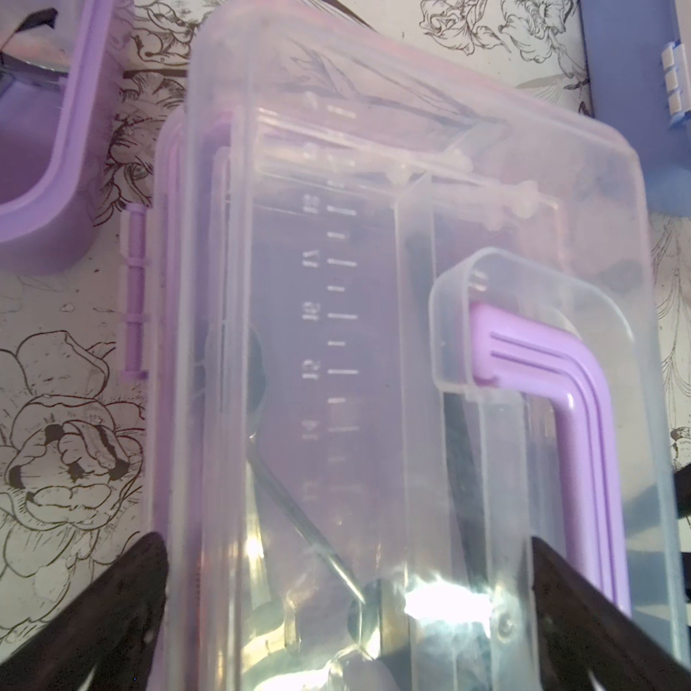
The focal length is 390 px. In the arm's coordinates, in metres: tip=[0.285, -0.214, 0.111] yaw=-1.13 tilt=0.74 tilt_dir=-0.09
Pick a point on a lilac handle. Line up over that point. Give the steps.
Lilac handle: at (526, 356)
Spot straight below the gripper: (254, 480)
Gap right in the picture ≈ 0.043 m
Gap up in the picture ≈ 0.046 m
Picture right, in the arm's axes = (cos(yaw), sin(yaw)) = (cos(-1.13), sin(-1.13)) = (0.427, -0.904)
Picture up, in the arm's axes = (-sin(yaw), cos(yaw)) = (0.904, 0.427)
Move = gap right × picture right + gap up × picture up = 0.043 × (0.427, -0.904) + 0.046 × (0.904, 0.427) = (0.060, -0.019) m
Target = tip + move = (0.285, -0.214) + (0.060, -0.019) = (0.345, -0.233) m
Length of the move = √(0.060² + (-0.019)²) = 0.063 m
Lined up before moving (within 0.02 m)? 0.063 ≥ 0.02, so no
